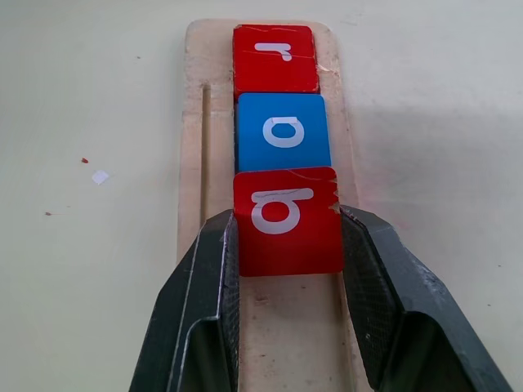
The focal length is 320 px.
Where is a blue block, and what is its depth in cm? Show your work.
Pixel: (282, 131)
Endpoints: (237, 132), (326, 129)
Span in pixels = sqrt((326 - 237)^2 + (132 - 129)^2) = 89 px
True span ≈ 3.2 cm
Distance from the camera = focal length * true span / span in pixels = 320 * 3.2 / 89 = 11.5 cm
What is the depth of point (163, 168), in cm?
11.9
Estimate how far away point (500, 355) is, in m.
0.103
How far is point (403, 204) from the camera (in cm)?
11.9
